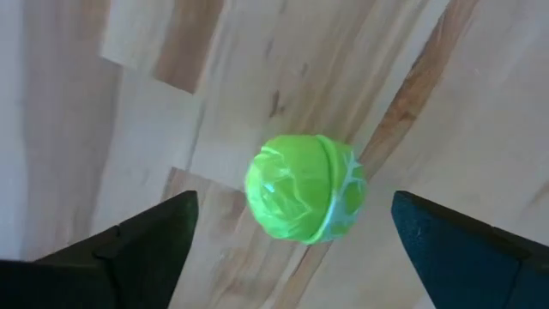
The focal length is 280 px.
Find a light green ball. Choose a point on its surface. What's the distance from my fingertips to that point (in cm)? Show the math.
Where the fingertips would meet: at (302, 205), depth ≈ 11.0 cm
Light green ball: at (305, 183), depth ≈ 10.5 cm
Forward = object depth − fingertip depth = 10.5 − 11.0 = -0.5 cm
Right of the fingertips ≈ 0.1 cm
Down from the fingertips ≈ -0.9 cm
Distance = √(forward² + right² + down²) = √((-0.5)² + 0.1² + (-0.9)²) = 1.0 cm
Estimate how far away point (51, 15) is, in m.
0.115
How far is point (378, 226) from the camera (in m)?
0.160
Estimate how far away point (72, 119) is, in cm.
13.3
